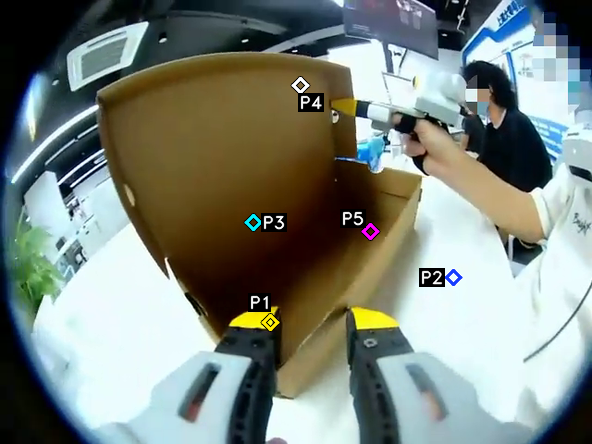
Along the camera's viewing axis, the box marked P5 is 28.6 centimetres out.
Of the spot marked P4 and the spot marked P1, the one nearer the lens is the spot marked P1.
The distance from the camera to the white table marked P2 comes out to 19.3 centimetres.
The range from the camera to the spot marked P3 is 20.9 centimetres.
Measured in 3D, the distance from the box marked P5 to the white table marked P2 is 14.3 centimetres.
